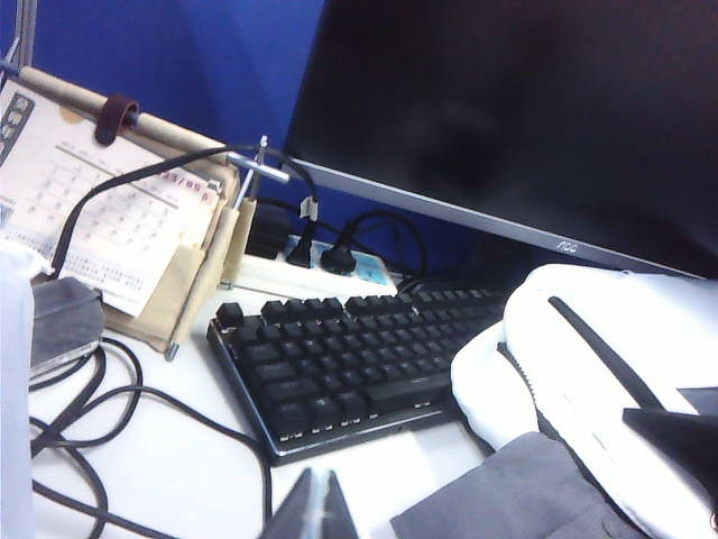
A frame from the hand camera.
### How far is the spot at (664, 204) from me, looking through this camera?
It's about 52.8 centimeters away.

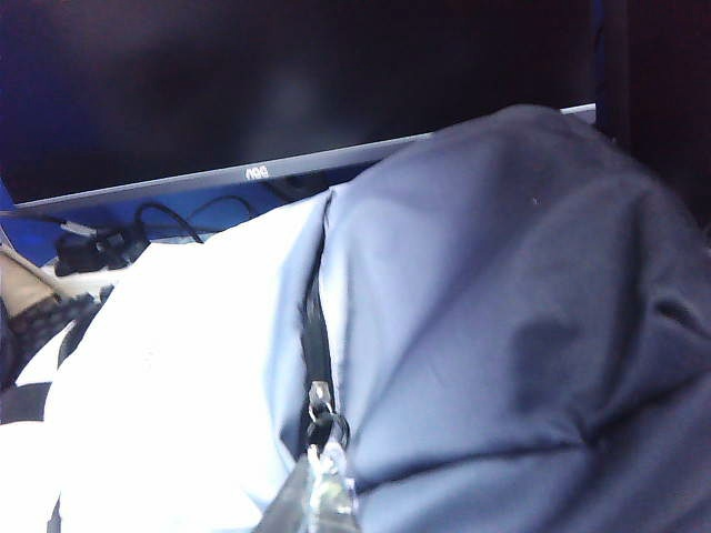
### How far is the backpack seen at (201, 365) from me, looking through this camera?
It's about 32.2 centimeters away.

